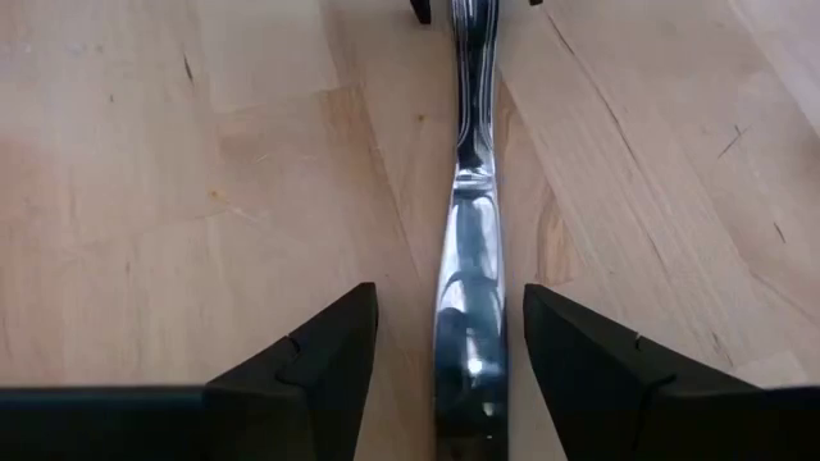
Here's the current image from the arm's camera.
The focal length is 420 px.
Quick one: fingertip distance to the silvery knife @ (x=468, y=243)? The silvery knife @ (x=468, y=243) is 2.0cm away.
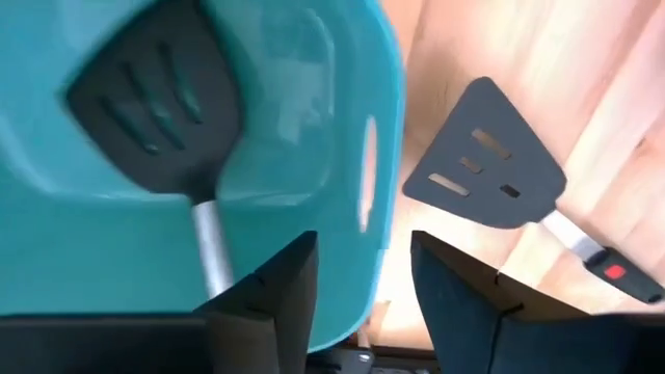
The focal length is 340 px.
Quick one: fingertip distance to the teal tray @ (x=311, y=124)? The teal tray @ (x=311, y=124) is 14.5cm away.
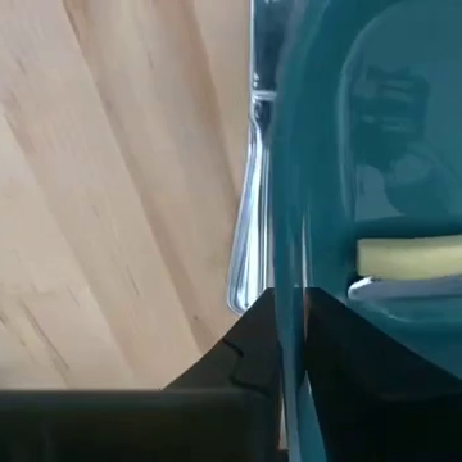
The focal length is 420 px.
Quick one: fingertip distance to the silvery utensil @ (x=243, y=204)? The silvery utensil @ (x=243, y=204) is 8.9cm away.
